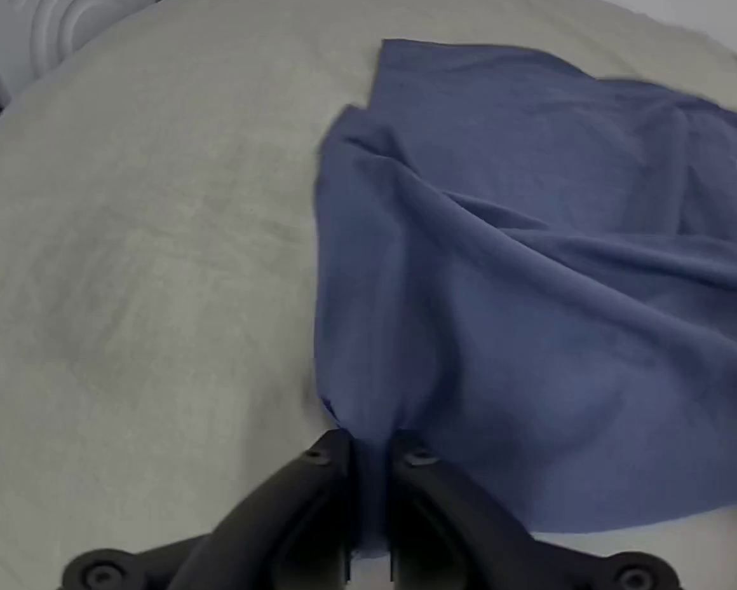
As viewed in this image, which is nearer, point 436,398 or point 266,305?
point 436,398

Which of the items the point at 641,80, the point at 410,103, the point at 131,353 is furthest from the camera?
the point at 641,80

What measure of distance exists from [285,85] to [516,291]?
0.708ft

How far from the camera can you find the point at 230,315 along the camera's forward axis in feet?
0.458

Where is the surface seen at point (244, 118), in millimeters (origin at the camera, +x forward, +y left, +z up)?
(211, 82, 116)

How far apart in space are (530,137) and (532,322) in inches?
4.95

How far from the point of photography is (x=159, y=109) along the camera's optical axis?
0.231 metres

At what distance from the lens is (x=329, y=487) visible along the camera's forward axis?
3.02 inches

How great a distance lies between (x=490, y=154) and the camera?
0.180m

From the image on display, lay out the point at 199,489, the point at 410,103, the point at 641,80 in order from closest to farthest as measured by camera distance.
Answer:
the point at 199,489
the point at 410,103
the point at 641,80

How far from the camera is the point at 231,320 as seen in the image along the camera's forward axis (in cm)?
13.8

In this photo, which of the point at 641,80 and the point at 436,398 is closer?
the point at 436,398

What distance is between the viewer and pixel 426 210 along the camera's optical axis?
0.145 m

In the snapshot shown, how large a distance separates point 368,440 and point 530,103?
22.8 cm

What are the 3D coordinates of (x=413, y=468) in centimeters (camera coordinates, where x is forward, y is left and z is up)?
(8.3, -1.1, -4.3)

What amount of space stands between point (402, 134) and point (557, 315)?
0.419 feet

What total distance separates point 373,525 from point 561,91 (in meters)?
0.287

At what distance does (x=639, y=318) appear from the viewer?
121 mm

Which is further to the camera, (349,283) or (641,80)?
(641,80)

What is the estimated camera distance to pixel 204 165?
0.189 meters

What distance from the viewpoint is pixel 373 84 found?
22.0 centimetres

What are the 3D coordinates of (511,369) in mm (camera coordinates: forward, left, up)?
(119, -50, -26)

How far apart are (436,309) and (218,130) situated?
0.598ft
